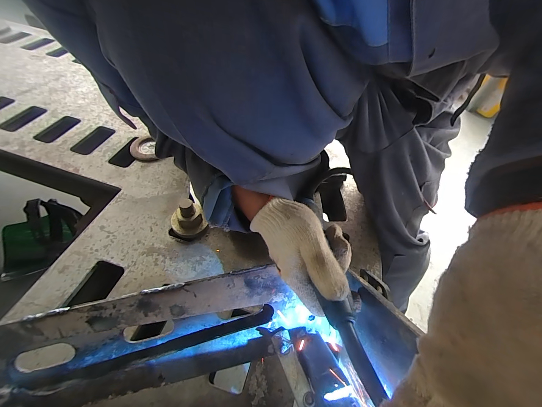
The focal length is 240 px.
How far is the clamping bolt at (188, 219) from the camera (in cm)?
48.3
